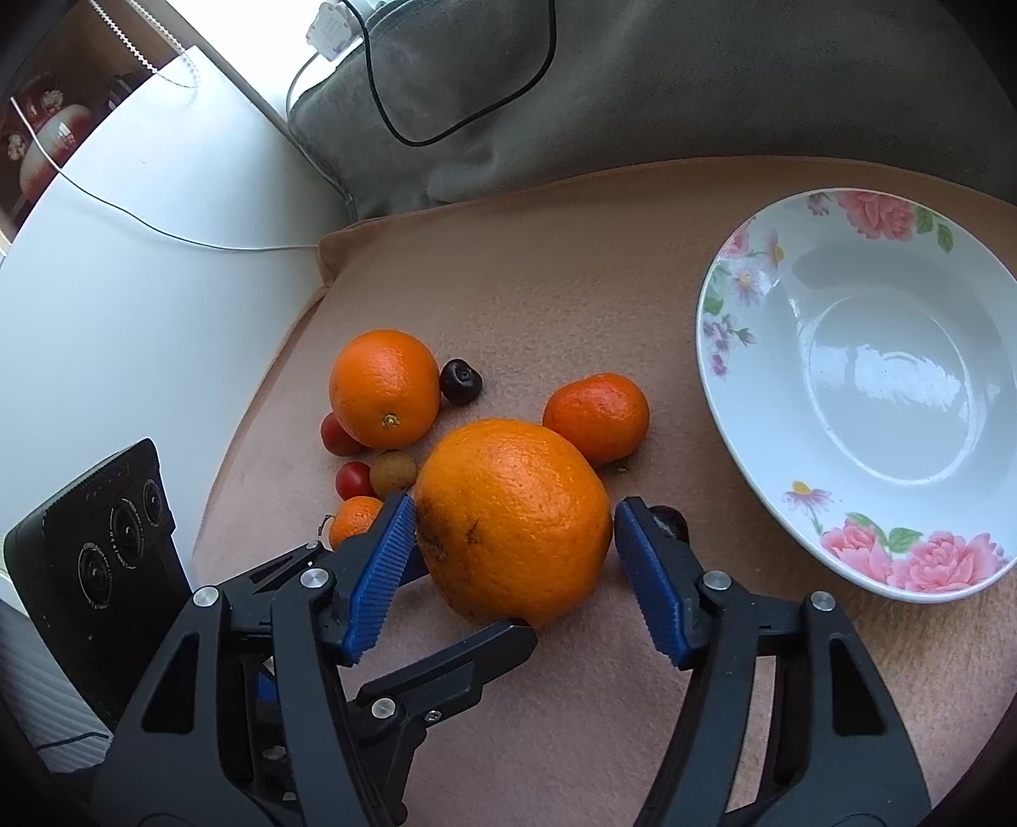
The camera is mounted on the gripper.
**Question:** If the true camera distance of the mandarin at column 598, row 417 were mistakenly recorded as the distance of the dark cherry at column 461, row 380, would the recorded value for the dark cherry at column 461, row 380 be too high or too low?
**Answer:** Too low

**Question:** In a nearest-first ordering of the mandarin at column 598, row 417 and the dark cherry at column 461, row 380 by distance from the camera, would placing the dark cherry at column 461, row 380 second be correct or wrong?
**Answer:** Correct

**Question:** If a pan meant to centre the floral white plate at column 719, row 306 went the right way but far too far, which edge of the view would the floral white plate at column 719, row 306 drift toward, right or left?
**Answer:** Left

